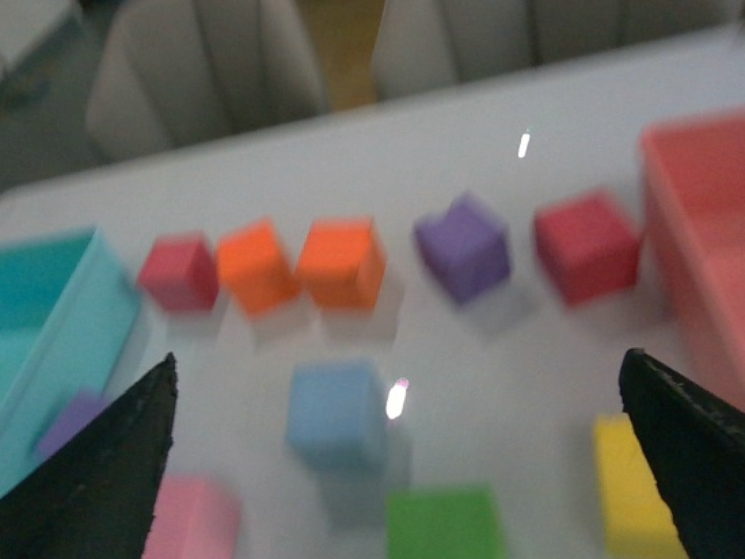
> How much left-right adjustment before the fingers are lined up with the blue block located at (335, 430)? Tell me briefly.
6 mm left or so.
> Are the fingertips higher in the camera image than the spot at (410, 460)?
Yes.
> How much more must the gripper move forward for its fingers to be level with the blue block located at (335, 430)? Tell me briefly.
About 177 mm, forward only.
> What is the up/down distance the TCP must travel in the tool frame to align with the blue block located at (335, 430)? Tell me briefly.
Target offset 220 mm down.
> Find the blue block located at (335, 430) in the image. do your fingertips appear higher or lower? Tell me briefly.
In the image, the fingertips appear higher than the blue block located at (335, 430).
